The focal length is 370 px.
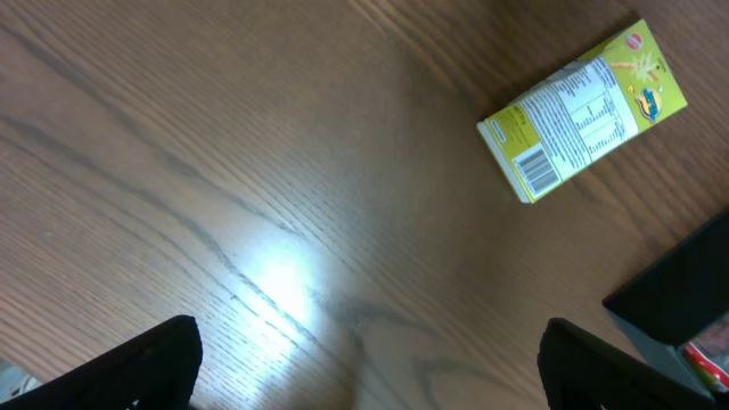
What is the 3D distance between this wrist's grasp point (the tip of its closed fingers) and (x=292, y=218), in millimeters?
245

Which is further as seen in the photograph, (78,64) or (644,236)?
(644,236)

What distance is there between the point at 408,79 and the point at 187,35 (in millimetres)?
190

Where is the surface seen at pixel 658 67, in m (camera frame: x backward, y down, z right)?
(-0.288, -0.109, 0.230)

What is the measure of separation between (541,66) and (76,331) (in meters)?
0.485

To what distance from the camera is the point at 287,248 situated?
0.333 m

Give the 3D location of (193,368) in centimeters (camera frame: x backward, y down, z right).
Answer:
(-9.4, 4.1, -4.4)

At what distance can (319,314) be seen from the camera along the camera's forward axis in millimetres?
341

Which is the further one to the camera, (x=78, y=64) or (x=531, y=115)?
(x=78, y=64)

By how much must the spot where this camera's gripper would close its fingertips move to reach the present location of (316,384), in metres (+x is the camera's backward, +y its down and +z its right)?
(-0.255, 0.136, -0.047)

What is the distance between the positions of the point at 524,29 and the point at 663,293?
9.94 inches

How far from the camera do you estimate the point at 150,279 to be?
336 mm

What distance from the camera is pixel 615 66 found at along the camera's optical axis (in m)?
0.285

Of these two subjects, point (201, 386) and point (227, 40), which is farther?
point (201, 386)

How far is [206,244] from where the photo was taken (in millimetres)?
332

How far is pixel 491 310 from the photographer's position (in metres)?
0.342

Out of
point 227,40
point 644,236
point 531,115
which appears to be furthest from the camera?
point 644,236

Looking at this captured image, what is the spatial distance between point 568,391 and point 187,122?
330 mm

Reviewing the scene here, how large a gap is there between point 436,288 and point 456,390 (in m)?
0.103

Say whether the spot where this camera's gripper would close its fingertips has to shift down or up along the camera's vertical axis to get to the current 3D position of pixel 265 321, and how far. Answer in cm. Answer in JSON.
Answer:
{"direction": "down", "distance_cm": 7.4}

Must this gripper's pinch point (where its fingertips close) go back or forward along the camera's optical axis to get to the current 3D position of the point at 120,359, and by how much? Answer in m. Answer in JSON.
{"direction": "back", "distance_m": 0.027}

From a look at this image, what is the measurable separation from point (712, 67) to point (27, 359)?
2.208 feet

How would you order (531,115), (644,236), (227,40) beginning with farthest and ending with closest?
1. (644,236)
2. (227,40)
3. (531,115)

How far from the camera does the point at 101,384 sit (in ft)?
0.204

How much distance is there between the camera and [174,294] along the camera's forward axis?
338mm

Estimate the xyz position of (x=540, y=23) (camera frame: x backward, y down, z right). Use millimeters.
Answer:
(-311, -155, 147)

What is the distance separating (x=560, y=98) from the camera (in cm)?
28.6
